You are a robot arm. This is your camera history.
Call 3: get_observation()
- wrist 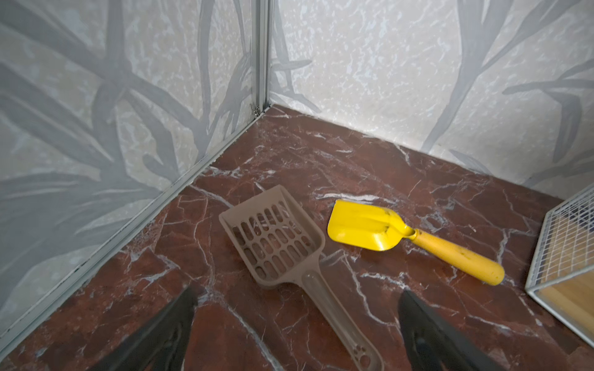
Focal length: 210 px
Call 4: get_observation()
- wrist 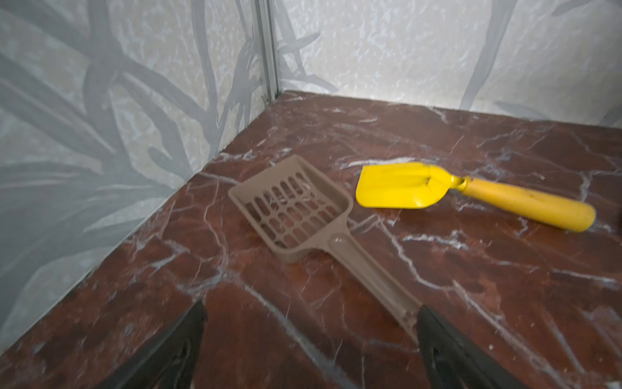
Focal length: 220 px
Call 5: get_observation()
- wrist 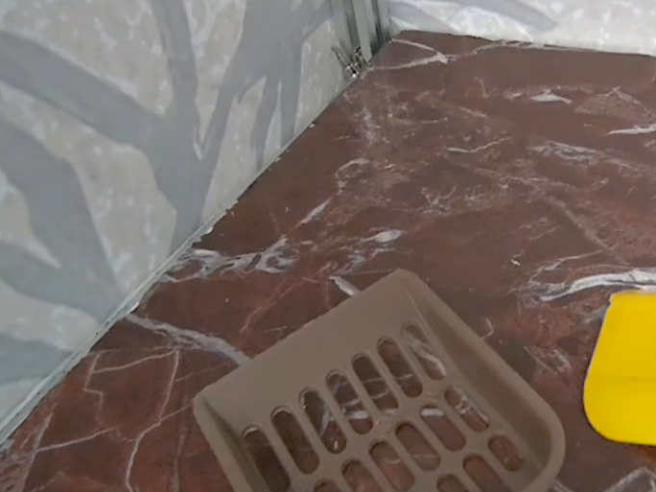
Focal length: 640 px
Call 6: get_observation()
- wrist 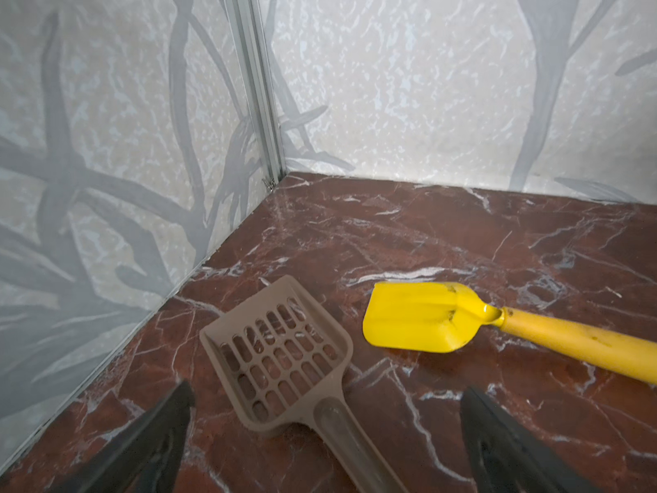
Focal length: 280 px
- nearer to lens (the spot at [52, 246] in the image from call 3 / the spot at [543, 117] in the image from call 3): The spot at [52, 246] in the image from call 3
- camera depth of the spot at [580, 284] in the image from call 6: 10 in
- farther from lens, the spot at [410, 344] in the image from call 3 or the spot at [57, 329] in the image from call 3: The spot at [57, 329] in the image from call 3
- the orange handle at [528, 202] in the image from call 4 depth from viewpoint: 8 in
